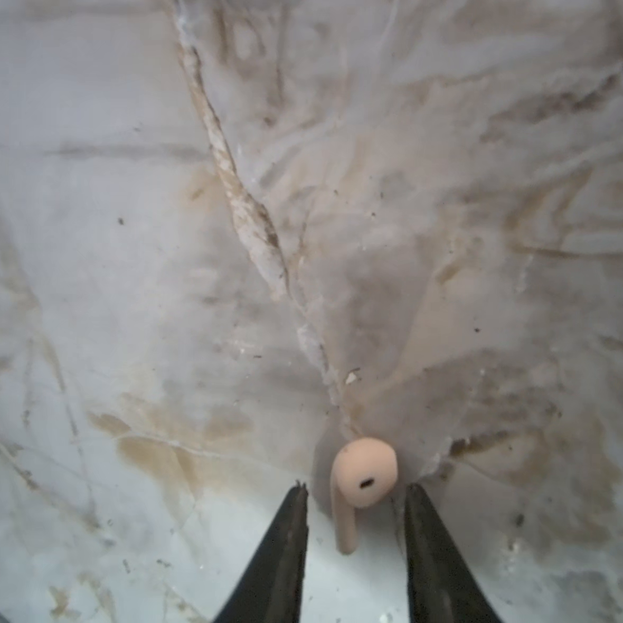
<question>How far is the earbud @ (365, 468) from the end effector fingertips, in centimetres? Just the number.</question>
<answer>0.9</answer>
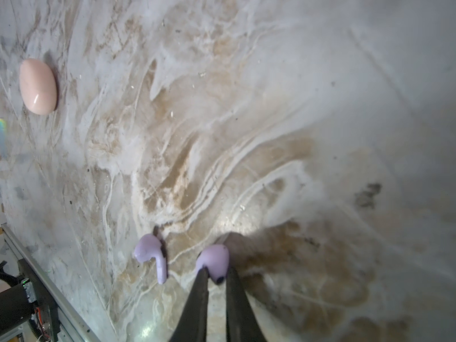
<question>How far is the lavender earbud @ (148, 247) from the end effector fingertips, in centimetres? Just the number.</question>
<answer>5.1</answer>
